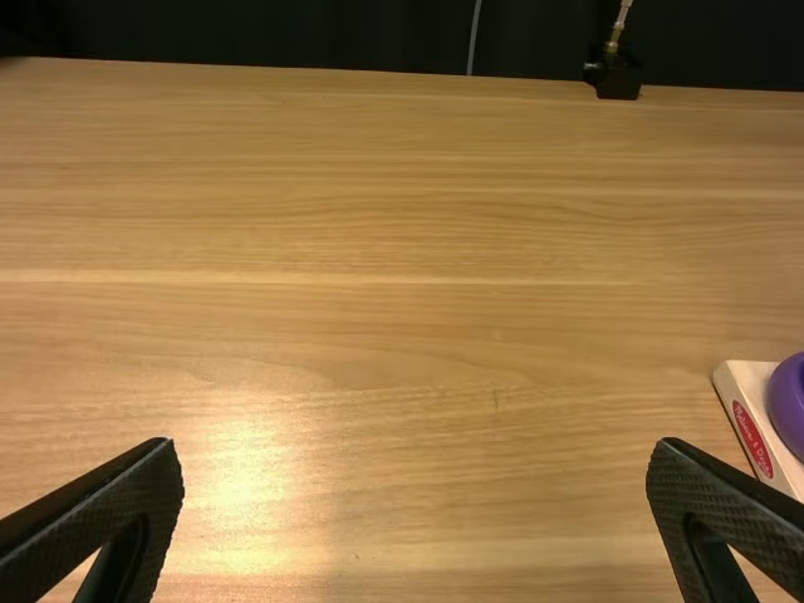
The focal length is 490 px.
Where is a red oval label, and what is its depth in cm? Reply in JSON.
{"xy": [751, 440], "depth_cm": 23.0}
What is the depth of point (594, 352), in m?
0.28
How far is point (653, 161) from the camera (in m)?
0.45
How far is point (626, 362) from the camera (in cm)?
27.3
